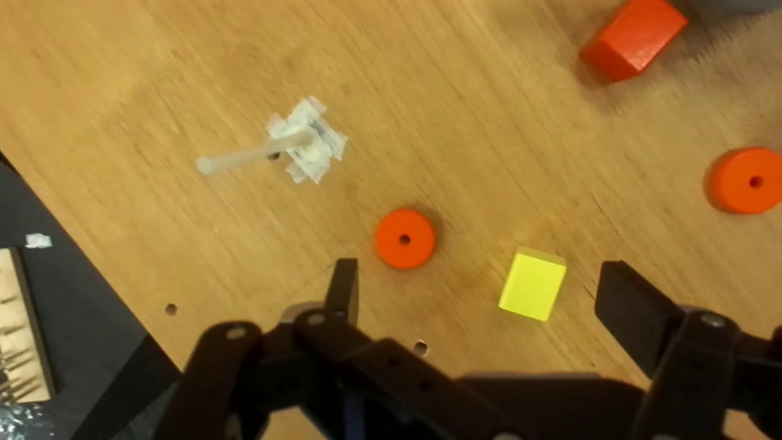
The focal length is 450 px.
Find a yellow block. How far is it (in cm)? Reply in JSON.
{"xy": [532, 283], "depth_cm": 25.0}
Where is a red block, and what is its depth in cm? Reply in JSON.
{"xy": [636, 40], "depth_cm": 21.8}
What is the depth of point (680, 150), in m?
0.256
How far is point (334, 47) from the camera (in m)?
0.268
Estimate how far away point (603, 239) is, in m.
0.269
